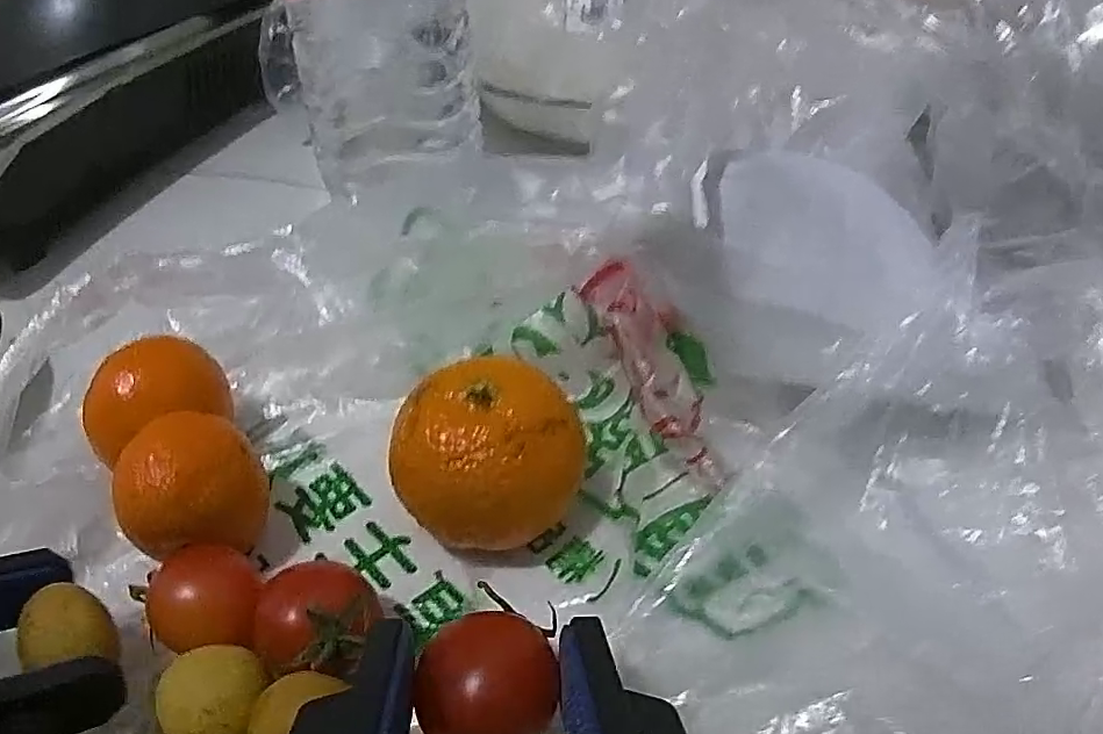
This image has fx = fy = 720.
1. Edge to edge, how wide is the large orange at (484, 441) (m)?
0.042 metres
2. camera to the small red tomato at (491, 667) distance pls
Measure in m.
0.112 metres
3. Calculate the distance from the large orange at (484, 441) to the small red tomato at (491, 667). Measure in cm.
5.1 centimetres
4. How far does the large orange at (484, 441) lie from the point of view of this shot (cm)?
14.8 centimetres
